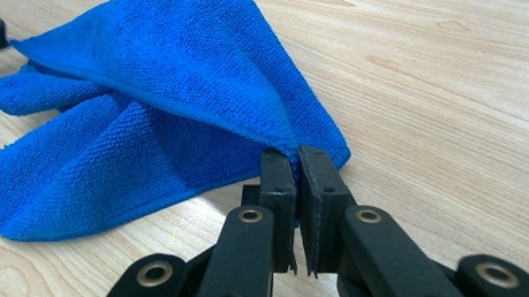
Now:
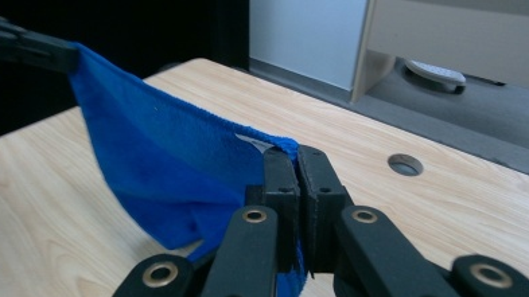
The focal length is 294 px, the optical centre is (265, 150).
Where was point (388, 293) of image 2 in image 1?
on the gripper
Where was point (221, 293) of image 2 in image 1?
on the gripper
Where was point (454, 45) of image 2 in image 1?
out of view
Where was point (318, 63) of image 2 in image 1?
out of view
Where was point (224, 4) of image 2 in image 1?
out of view
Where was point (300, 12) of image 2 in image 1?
out of view
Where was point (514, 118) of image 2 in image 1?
out of view
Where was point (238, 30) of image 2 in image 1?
out of view
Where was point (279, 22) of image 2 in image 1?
out of view
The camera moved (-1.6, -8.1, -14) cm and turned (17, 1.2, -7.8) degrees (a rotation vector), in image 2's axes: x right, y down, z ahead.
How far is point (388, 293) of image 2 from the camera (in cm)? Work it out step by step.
Same point in image 1: it moves with the camera, so can't triangulate
Depth by eye: about 4.9 cm
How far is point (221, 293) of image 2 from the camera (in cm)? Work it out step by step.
Same point in image 1: it moves with the camera, so can't triangulate
Depth by eye: about 4.9 cm
